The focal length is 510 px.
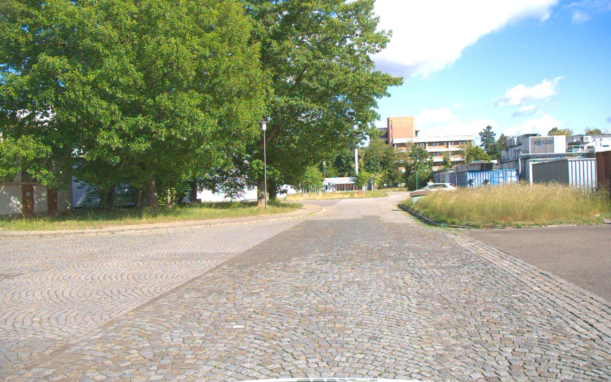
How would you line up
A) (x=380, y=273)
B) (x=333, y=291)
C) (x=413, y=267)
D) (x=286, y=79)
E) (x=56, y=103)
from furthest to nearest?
(x=286, y=79), (x=56, y=103), (x=413, y=267), (x=380, y=273), (x=333, y=291)

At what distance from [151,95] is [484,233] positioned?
14.1 m

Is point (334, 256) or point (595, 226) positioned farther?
point (595, 226)

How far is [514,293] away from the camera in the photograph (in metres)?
7.17

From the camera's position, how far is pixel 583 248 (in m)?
11.2

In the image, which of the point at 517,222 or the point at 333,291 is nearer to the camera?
the point at 333,291

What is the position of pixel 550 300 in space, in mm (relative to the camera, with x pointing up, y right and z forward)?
(-1405, 3166, 6769)

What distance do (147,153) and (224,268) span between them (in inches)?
519

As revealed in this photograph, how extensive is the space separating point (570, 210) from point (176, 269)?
14.3 m

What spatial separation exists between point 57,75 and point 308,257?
702 inches

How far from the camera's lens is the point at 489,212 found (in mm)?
19079

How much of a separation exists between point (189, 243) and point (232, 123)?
9445 millimetres

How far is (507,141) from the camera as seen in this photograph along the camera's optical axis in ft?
196

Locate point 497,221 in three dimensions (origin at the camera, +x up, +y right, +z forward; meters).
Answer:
(-1.15, 6.65, 18.22)

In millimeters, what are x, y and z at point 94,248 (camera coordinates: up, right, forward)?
(-1703, -6340, 15106)

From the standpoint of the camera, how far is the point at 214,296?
288 inches

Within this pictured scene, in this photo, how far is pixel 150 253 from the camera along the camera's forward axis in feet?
43.1

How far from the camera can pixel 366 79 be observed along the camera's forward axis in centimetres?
3268

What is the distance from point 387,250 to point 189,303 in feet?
20.6

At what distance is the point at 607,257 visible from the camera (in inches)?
388

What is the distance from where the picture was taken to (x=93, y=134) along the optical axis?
79.2 ft

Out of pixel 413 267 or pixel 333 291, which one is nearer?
pixel 333 291

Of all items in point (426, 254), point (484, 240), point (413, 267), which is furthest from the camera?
point (484, 240)
